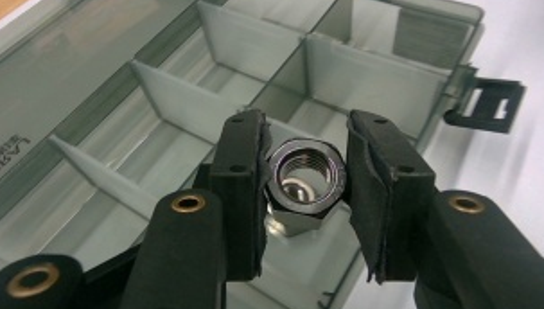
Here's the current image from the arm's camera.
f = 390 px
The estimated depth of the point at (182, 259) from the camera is 0.061m.
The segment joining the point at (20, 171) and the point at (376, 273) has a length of 0.144m.
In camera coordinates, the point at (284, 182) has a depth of 0.097m.
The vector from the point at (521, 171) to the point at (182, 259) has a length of 0.166m.
